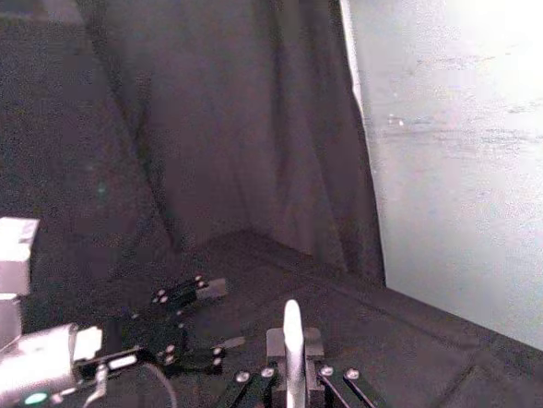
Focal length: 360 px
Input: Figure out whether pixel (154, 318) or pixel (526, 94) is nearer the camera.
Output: pixel (154, 318)
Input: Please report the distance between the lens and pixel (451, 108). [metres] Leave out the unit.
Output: 0.665
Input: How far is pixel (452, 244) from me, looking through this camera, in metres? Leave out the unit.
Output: 0.762
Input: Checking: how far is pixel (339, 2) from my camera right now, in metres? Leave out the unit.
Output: 0.754
